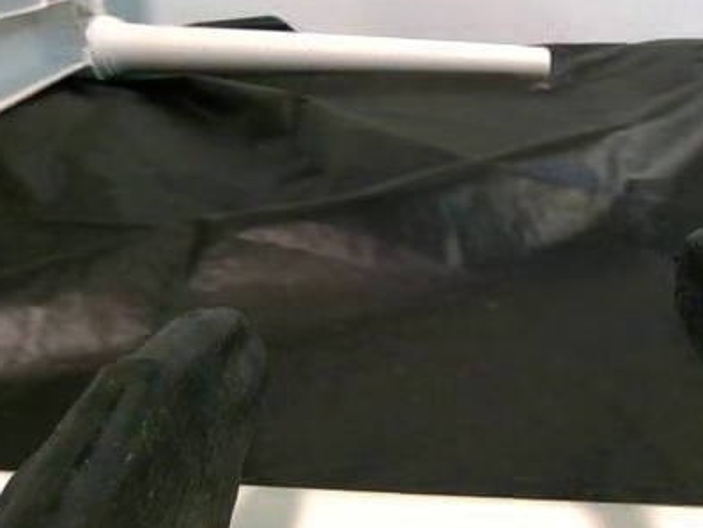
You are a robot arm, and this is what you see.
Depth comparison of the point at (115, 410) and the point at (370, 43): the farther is the point at (370, 43).
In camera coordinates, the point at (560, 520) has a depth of 145 millimetres.
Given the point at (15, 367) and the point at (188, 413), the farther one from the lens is the point at (15, 367).
